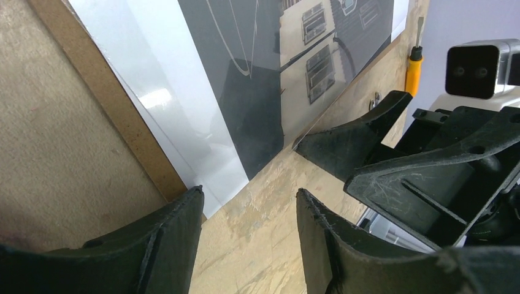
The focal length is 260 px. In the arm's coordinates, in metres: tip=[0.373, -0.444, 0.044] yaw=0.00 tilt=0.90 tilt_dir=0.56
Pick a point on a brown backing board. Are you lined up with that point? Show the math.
Brown backing board: pixel (69, 33)
Going straight down, the gripper lands at: (225, 179)
Error right in the image ~ -0.063 m
Error up in the image ~ 0.082 m
Image right, in the arm's axes = (cos(yaw), sin(yaw)) = (cos(0.00), sin(0.00)) = (1.000, 0.000)
Image up, in the arm's axes = (-sin(yaw), cos(yaw)) = (0.000, 1.000)
Move = error right * image right + error up * image up = -0.063 * (1.000, 0.000) + 0.082 * (0.000, 1.000) = (-0.063, 0.082) m
New position = tip + move = (0.373, -0.444) + (-0.063, 0.082) = (0.310, -0.362) m
Length of the move = sqrt((-0.063)**2 + 0.082**2) = 0.103 m
Lined up (within 0.02 m)? 0.103 >= 0.02, so no
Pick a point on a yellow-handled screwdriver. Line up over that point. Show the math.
Yellow-handled screwdriver: pixel (416, 55)
Going straight down, the gripper lands at: (225, 179)
Error right in the image ~ 0.326 m
Error up in the image ~ 0.059 m
Image right, in the arm's axes = (cos(yaw), sin(yaw)) = (cos(0.00), sin(0.00)) = (1.000, 0.000)
Image up, in the arm's axes = (-sin(yaw), cos(yaw)) = (0.000, 1.000)
Move = error right * image right + error up * image up = 0.326 * (1.000, 0.000) + 0.059 * (0.000, 1.000) = (0.326, 0.059) m
New position = tip + move = (0.373, -0.444) + (0.326, 0.059) = (0.699, -0.385) m
Length of the move = sqrt(0.326**2 + 0.059**2) = 0.331 m
Already lined up (within 0.02 m)? 0.331 >= 0.02, so no
